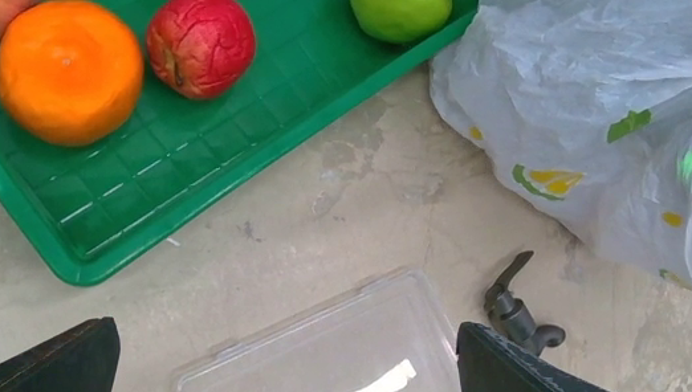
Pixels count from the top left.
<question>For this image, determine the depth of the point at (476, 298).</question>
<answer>Around 0.466 m.</answer>
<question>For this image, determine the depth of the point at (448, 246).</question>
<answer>Around 0.465 m.</answer>
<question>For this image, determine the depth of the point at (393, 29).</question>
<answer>Around 0.430 m.</answer>
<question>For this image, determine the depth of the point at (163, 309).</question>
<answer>Around 0.358 m.</answer>
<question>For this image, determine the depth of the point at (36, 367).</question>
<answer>Around 0.099 m.</answer>
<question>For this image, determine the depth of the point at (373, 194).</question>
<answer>Around 0.446 m.</answer>
